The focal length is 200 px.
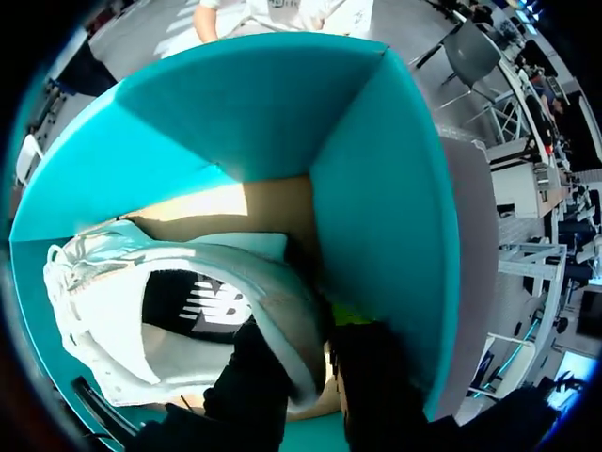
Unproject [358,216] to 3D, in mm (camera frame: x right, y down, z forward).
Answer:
(19, -7, 84)

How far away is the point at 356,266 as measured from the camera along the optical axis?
95 millimetres

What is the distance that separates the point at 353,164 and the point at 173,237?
164 millimetres

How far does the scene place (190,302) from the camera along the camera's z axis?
4.37 inches

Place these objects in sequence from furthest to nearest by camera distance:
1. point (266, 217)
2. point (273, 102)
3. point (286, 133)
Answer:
point (266, 217)
point (286, 133)
point (273, 102)

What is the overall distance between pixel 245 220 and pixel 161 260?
0.294 ft

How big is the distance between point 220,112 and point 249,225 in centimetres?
11.2

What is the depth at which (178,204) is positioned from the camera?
0.15 metres

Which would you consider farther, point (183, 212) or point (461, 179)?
point (461, 179)

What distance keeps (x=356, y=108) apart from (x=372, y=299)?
0.260ft

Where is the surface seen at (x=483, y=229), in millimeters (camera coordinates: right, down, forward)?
(266, -4, 226)

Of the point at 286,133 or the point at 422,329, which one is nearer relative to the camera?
the point at 422,329

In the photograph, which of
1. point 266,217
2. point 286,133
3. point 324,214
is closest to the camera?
point 286,133

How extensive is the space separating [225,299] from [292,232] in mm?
78

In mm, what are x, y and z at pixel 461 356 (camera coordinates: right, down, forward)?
(261, 220, 225)

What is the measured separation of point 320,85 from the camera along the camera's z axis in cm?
5.2

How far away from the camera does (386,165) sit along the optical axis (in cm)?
5.7

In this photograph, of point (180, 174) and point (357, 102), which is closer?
point (357, 102)

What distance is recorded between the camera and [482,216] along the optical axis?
0.23 metres

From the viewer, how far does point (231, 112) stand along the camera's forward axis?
0.06 m

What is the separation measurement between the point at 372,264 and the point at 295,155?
0.08 meters

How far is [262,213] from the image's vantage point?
16.1 centimetres

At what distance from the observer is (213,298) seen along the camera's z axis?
0.11 metres
